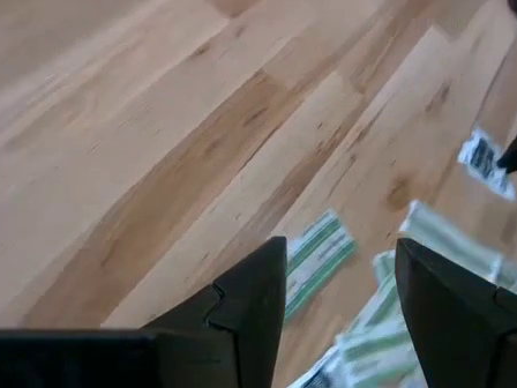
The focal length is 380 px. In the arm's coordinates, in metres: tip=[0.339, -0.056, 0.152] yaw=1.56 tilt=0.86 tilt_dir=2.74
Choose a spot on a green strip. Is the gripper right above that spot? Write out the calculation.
Green strip: pixel (309, 246)
Where the gripper would land: (228, 312)
Error right in the image: about 0.053 m
Error up in the image: about 0.046 m
Image right, in the arm's axes = (cos(yaw), sin(yaw)) = (cos(1.56), sin(1.56)) = (0.011, 1.000)
Image up, in the arm's axes = (-sin(yaw), cos(yaw)) = (-1.000, 0.011)
Move = error right * image right + error up * image up = 0.053 * (0.011, 1.000) + 0.046 * (-1.000, 0.011) = (-0.045, 0.054) m
Goal = tip + move = (0.339, -0.056) + (-0.045, 0.054) = (0.294, -0.002) m
Length of the move = sqrt((-0.045)^2 + 0.054^2) = 0.070 m
Lined up (within 0.02 m)? 0.070 >= 0.02, so no
